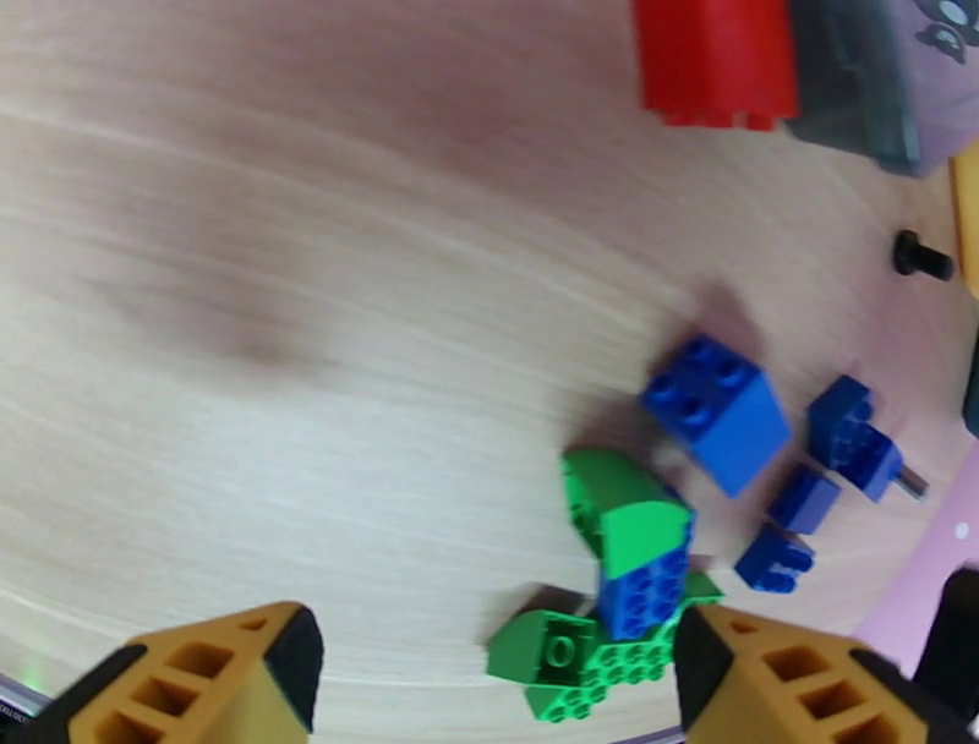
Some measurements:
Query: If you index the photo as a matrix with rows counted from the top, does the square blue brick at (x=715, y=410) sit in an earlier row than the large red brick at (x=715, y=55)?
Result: no
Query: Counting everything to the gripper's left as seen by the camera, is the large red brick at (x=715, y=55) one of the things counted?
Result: no
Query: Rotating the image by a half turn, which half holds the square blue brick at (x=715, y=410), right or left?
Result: left
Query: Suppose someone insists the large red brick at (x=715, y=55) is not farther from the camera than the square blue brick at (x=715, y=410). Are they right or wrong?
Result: right
